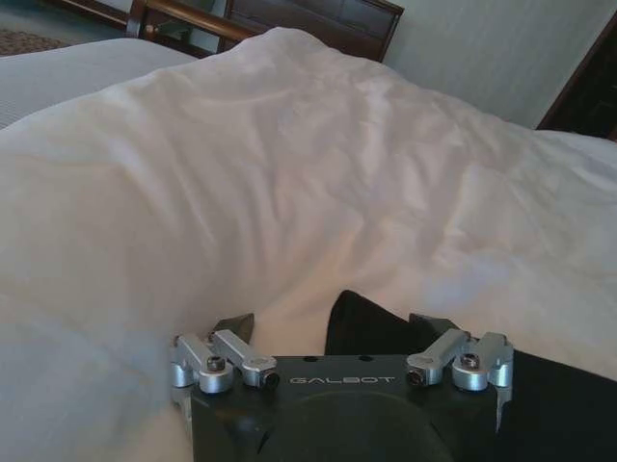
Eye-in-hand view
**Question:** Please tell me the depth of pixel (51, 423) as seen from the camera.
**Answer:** Maybe 10.6 cm.

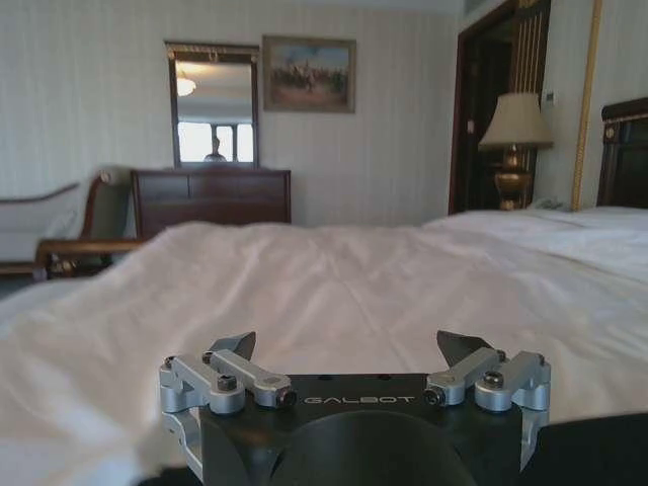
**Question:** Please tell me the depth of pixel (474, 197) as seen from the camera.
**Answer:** Maybe 370.4 cm.

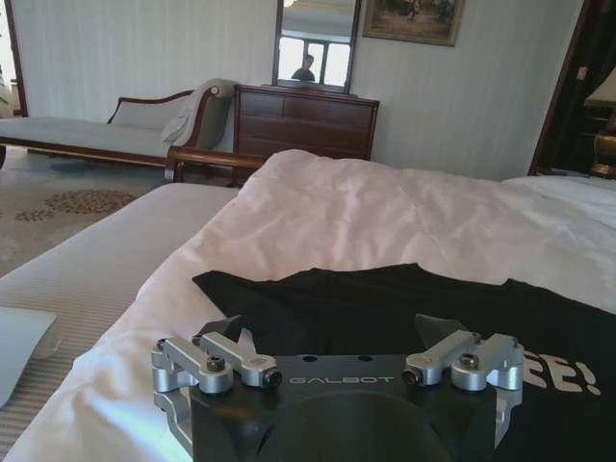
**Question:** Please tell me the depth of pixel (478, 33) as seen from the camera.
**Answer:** Maybe 322.5 cm.

